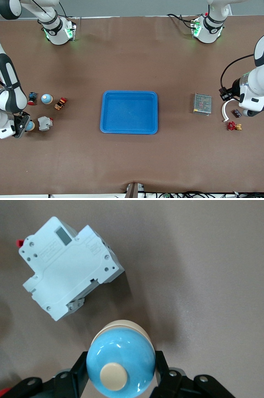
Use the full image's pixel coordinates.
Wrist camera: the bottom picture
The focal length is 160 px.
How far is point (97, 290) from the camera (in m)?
0.167
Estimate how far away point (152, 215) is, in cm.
15.2
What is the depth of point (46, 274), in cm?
13.3
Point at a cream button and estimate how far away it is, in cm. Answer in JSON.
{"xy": [113, 377], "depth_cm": 11.2}
